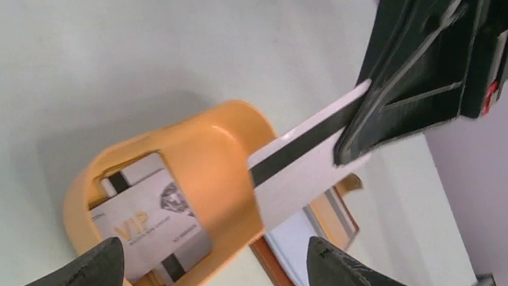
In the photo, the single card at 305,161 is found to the right of the gripper.
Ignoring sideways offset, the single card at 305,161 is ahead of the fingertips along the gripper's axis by 7 cm.
